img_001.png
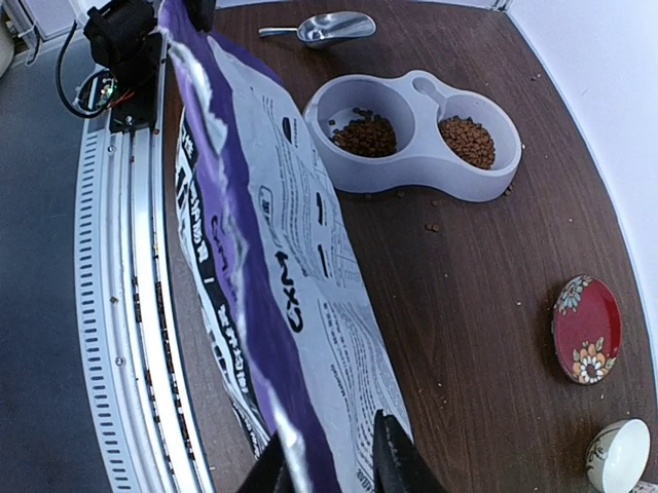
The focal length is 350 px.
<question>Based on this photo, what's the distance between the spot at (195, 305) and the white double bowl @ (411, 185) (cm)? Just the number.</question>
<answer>29.8</answer>
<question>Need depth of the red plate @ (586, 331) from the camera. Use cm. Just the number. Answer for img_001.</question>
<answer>40.0</answer>
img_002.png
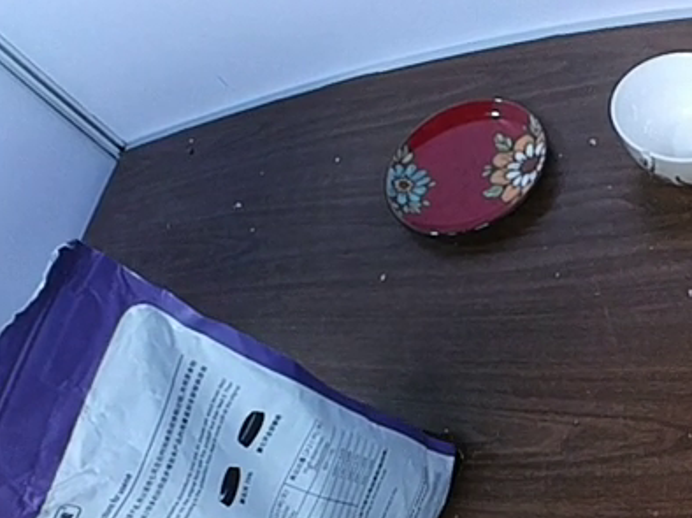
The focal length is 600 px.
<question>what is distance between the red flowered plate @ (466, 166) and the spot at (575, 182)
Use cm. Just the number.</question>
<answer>10.6</answer>
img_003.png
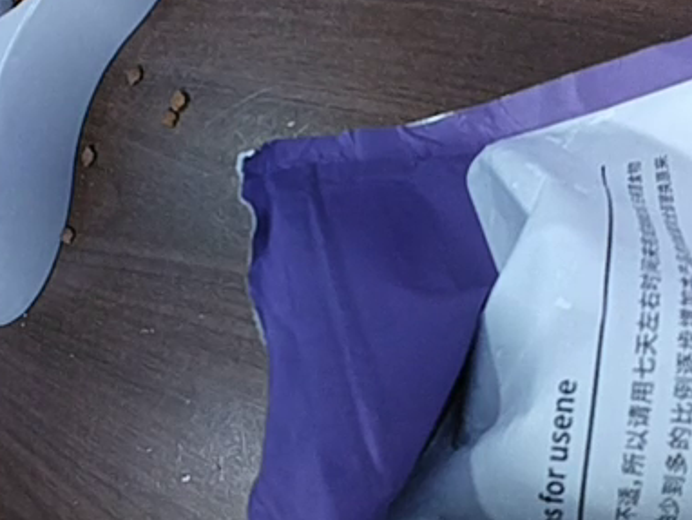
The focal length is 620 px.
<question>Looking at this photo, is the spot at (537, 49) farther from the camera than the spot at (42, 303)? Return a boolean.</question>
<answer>False</answer>
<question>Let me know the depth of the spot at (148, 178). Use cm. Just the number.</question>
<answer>27.3</answer>
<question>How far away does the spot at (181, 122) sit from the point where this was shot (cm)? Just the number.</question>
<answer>26.6</answer>
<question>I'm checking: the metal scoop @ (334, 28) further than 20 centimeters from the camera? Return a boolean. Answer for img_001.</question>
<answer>True</answer>
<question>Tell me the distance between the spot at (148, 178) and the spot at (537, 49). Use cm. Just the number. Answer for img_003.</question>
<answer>17.8</answer>
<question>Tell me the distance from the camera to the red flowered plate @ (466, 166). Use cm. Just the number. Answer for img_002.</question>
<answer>54.4</answer>
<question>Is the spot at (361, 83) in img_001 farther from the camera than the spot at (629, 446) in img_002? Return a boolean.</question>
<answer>True</answer>
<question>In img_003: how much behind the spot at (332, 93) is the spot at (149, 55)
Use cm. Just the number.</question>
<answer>3.9</answer>
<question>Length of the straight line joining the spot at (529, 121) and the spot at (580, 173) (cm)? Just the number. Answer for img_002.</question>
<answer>7.1</answer>
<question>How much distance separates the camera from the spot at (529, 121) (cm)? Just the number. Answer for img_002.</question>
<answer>51.9</answer>
